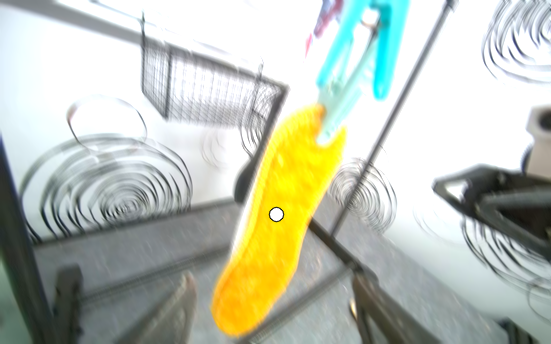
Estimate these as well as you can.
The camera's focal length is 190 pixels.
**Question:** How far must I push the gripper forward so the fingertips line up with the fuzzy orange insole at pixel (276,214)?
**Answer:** 1.8 in

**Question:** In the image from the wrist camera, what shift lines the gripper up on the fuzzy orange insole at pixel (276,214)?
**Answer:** 0.1 in right, 0.1 in up

